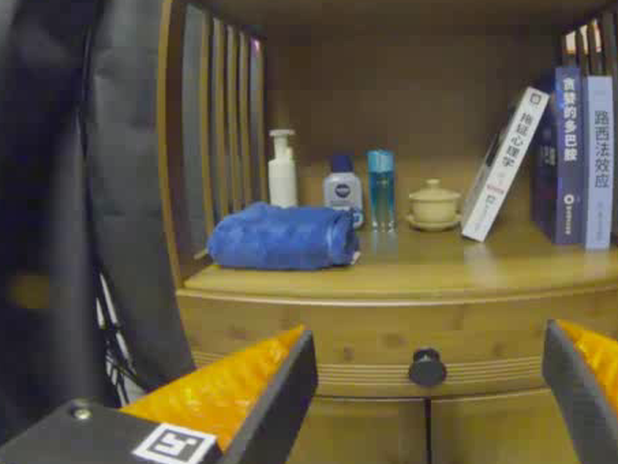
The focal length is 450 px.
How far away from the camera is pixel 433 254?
1.837 ft

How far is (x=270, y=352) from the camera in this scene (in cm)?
14.4

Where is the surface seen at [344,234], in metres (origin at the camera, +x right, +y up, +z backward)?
(0.041, -0.003, -0.529)

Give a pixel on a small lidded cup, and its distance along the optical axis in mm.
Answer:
[433, 204], 654 mm

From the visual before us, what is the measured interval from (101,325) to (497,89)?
1004 mm

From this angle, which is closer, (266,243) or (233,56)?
(266,243)

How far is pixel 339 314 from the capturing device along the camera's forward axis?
0.448m

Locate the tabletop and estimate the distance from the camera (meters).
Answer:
[487,268], 0.488 meters

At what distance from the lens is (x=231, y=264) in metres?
0.537

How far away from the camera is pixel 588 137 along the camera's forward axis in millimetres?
463

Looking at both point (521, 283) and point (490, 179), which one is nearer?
point (521, 283)

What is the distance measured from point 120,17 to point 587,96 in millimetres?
861

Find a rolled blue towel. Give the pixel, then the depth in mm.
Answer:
[285, 235], 522 mm

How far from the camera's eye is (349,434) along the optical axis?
49.6 centimetres

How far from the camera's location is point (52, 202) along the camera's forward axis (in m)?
0.770

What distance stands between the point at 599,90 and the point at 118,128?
828mm

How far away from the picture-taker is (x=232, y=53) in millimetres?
612

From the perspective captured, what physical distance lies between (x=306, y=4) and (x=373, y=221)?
15.68 inches

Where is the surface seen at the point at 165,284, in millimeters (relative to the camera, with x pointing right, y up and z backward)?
(-302, -131, -897)

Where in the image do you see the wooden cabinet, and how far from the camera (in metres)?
(422, 457), 0.492 metres

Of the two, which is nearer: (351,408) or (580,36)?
(351,408)
